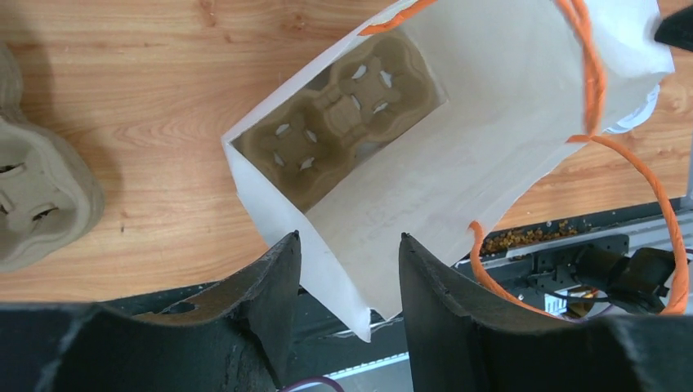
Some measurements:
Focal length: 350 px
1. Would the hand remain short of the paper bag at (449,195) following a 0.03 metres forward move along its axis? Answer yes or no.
yes
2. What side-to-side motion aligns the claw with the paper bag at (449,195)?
right: 66 millimetres
